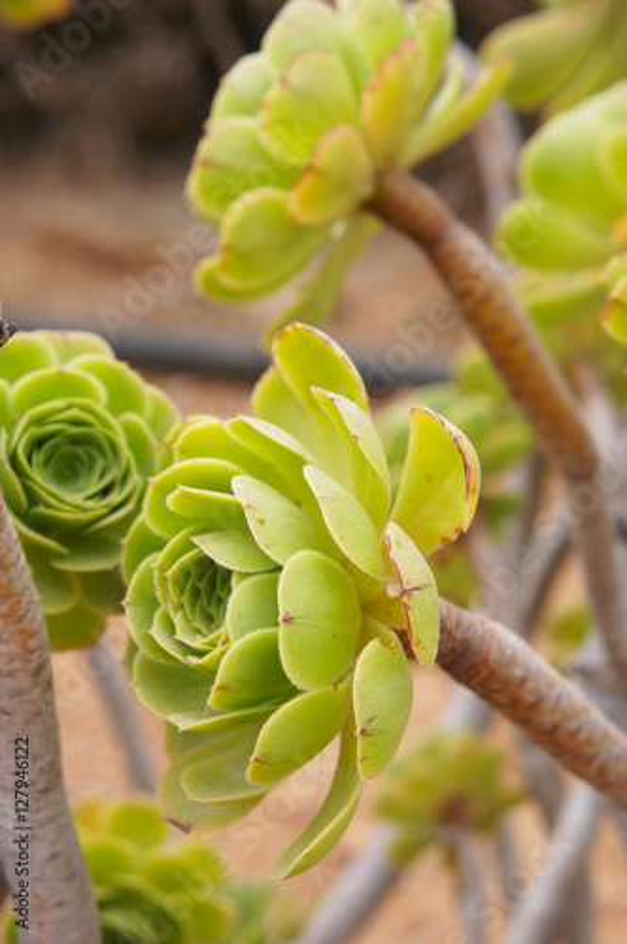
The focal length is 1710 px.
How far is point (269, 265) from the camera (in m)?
0.66
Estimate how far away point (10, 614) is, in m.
0.46
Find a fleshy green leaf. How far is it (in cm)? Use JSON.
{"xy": [380, 699], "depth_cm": 45.1}
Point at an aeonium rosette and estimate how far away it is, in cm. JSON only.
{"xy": [289, 590], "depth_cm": 45.2}
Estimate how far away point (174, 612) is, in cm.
48.7
